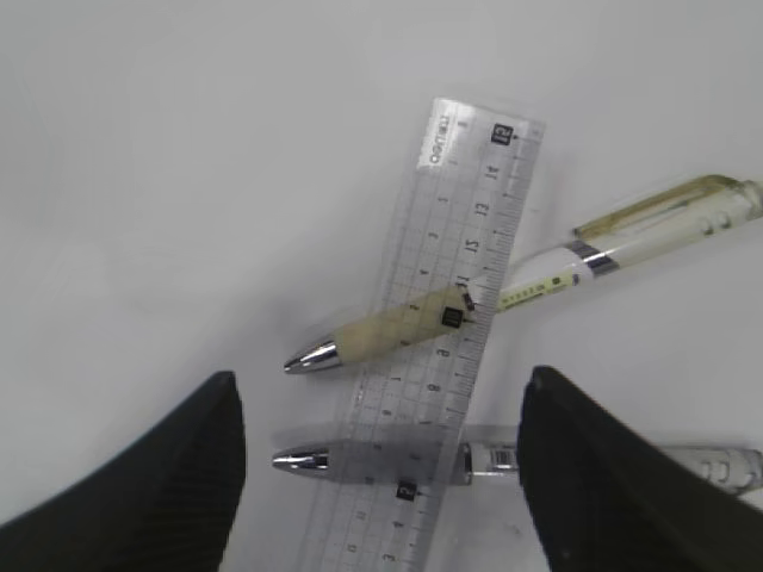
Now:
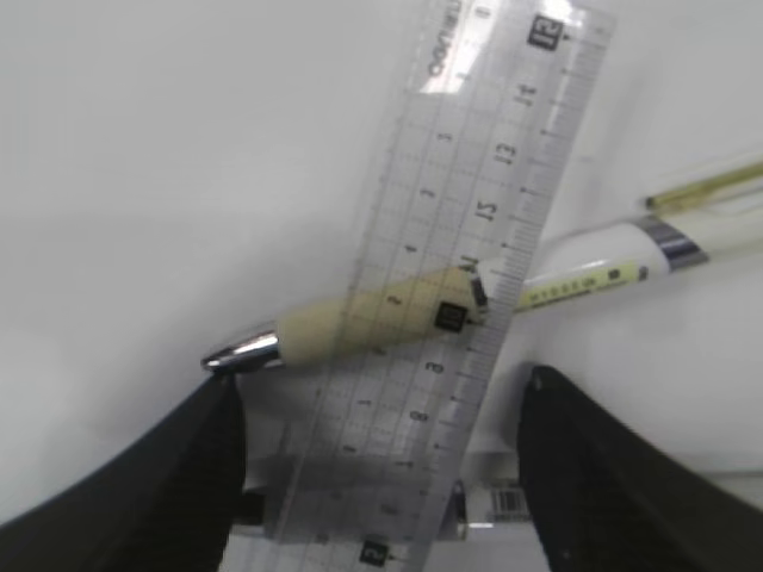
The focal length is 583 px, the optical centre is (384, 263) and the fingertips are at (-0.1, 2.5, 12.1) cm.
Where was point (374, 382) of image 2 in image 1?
[402, 365]
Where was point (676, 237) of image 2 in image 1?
[595, 253]
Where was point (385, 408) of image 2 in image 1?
[410, 382]
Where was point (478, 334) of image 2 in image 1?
[471, 328]
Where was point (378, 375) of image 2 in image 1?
[405, 360]
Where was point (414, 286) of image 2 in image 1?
[427, 297]
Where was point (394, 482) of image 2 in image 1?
[418, 436]
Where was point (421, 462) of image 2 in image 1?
[437, 421]
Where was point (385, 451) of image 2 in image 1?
[411, 413]
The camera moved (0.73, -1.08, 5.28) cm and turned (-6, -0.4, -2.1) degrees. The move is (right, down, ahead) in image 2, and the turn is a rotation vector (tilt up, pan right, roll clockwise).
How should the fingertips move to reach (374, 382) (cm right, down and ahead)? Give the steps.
Match in image 1: (402, 365)
Lens distortion: small
Without the rotation = (402, 365) rotated by (6, 0.4, 2.1) degrees = (403, 304)
Disparity in y = 304 - 382 = -78 px
Pixels from centre = 304 - 263 = 41 px
Depth = (focal length × move down - pixels from centre × move ahead) / disparity = (583 × (-1.08) - 41 × 5.28) / (-78) = (-629.64 - 216.48) / (-78) = -846.12 / (-78) = 10.8 cm
Right of the camera = (x - centre x) × depth / focal length = (374 - 384) × 10.8 / 583 = -0.2 cm
Down from the camera = (y - centre y) × depth / focal length = (382 - 263) × 10.8 / 583 = 2.2 cm
Offset = (right, down, depth) - fingertips = (-0.2, 2.2, 10.8) - (-0.1, 2.5, 12.1) = (-0.1, -0.3, -1.3) cm
Between the fingers? yes
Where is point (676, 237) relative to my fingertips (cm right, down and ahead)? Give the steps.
Match in image 1: (595, 253)
Lens distortion: small
Without the rotation = (595, 253) rotated by (6, 0.4, 2.1) degrees = (602, 199)
Disparity in x = 602 - 676 = -74 px
Pixels from centre = 602 - 384 = 218 px
Depth = (focal length × move right - pixels from centre × move ahead) / disparity = (583 × 0.73 - 218 × 5.28) / (-74) = (425.59 - 1151.04) / (-74) = -725.45 / (-74) = 9.8 cm
Right of the camera = (x - centre x) × depth / focal length = (676 - 384) × 9.8 / 583 = 4.9 cm
Down from the camera = (y - centre y) × depth / focal length = (237 - 263) × 9.8 / 583 = -0.4 cm
Offset = (right, down, depth) - fingertips = (4.9, -0.4, 9.8) - (-0.1, 2.5, 12.1) = (5.0, -2.9, -2.3) cm
Between the fingers? no
